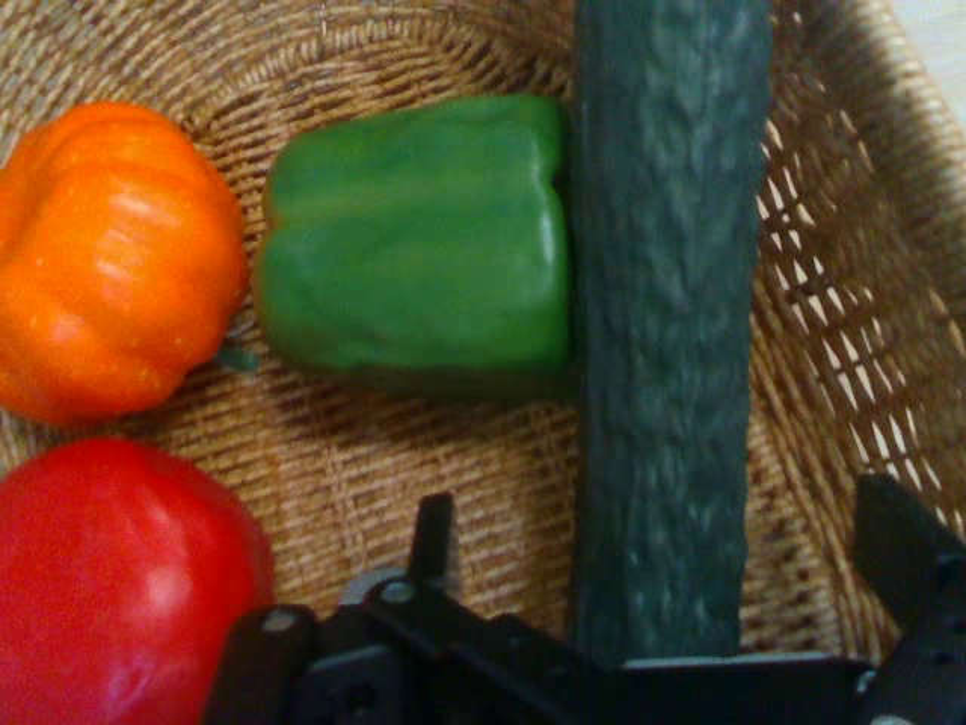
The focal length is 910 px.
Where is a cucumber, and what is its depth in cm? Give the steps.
Position in the image: (664, 301)
Edge pixels: (579, 327), (749, 335)
Apparent size = sqrt((749 - 579)**2 + (335 - 327)**2) = 170 px
Actual size ~ 3.3 cm
Depth = focal length * actual size / apparent size = 910 * 3.3 / 170 = 17.7 cm
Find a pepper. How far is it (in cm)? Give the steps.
Position in the image: (414, 243)
Edge pixels: (408, 110), (414, 386)
Apparent size = sqrt((414 - 408)**2 + (386 - 110)**2) = 276 px
Actual size ~ 6.3 cm
Depth = focal length * actual size / apparent size = 910 * 6.3 / 276 = 20.8 cm
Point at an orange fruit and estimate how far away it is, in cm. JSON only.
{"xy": [106, 259], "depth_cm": 20.2}
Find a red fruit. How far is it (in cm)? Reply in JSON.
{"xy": [121, 589], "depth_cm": 18.7}
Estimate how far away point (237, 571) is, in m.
0.199
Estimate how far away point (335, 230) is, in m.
0.202
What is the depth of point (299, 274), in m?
0.204
